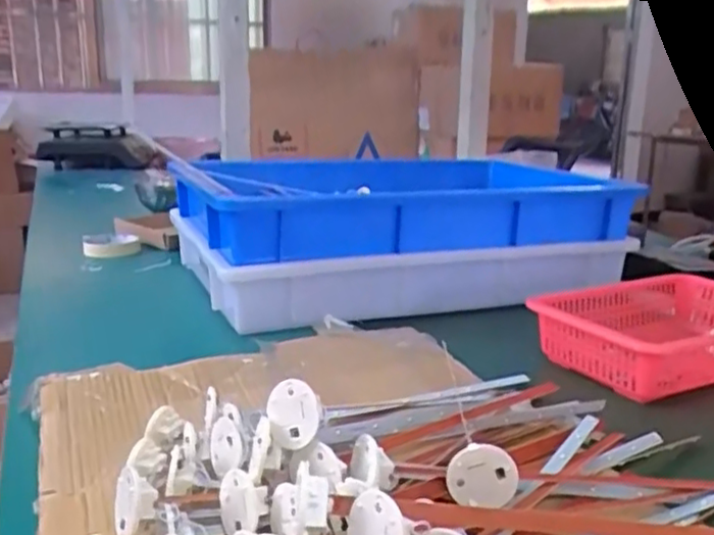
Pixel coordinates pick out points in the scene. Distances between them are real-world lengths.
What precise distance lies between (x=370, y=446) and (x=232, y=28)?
84.7 centimetres

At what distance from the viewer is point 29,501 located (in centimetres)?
45.4

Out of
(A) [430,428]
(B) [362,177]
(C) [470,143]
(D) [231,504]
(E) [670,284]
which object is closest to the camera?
(D) [231,504]

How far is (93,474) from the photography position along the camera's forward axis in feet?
1.579

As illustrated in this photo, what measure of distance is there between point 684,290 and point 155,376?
0.562 m

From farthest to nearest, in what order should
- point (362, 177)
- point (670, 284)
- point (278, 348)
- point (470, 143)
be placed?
point (470, 143), point (362, 177), point (670, 284), point (278, 348)

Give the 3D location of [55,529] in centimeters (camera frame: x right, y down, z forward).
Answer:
(-18.4, 16.0, 42.9)

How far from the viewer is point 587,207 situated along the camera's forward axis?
0.844m

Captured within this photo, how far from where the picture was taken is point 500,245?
0.826 meters

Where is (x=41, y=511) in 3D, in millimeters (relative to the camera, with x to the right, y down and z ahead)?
(-200, 154, 447)

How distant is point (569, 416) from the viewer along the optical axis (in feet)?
1.819

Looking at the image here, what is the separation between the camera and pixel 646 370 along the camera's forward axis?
599 mm

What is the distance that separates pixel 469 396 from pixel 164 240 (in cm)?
68.1

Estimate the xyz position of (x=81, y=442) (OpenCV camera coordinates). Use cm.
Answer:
(-20.2, 12.8, 51.5)

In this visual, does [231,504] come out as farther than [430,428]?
No

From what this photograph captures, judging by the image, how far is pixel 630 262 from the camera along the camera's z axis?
890 millimetres

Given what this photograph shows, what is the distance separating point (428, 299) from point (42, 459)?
459mm

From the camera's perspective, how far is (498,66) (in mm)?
2591

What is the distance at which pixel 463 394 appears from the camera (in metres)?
0.587

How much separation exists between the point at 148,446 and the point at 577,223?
58.9 centimetres

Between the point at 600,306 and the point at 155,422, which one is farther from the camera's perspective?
the point at 600,306

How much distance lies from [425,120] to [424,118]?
0.010m

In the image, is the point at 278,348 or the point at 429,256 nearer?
the point at 278,348
